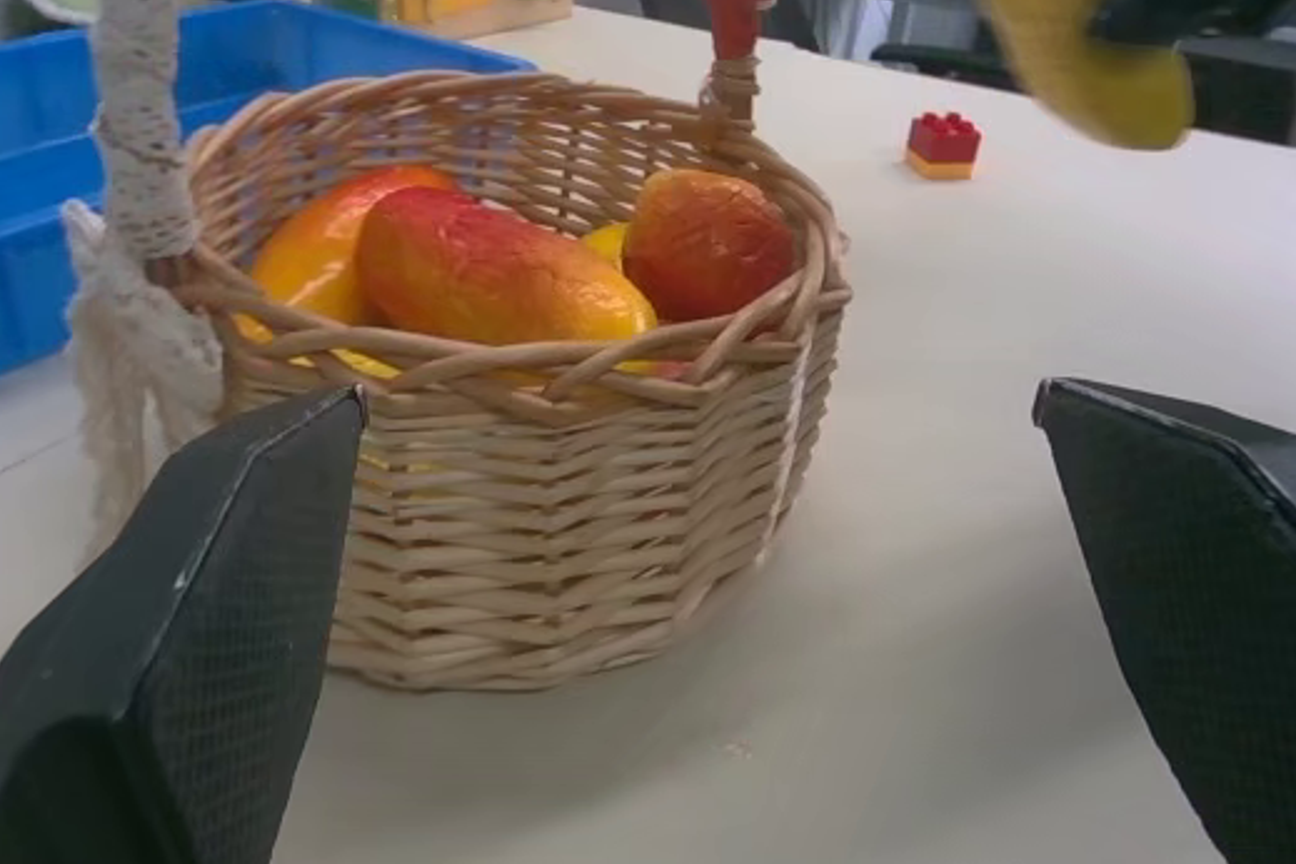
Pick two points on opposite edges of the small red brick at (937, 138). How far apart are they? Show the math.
Physical size ≈ 4.1 cm
Edge pixels: (910, 138), (980, 138)
Apparent size = 980 - 910 = 70 px
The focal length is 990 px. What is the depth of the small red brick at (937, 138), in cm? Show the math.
Distance from the camera = focal length * physical size / apparent size = 990 * 4.1 / 70 = 58.0 cm
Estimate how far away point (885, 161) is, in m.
0.63
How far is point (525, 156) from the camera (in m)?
0.37
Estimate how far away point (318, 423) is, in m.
0.09
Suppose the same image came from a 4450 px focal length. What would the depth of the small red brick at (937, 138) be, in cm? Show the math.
Distance from the camera = focal length * physical size / apparent size = 4450 * 4.1 / 70 = 260.6 cm
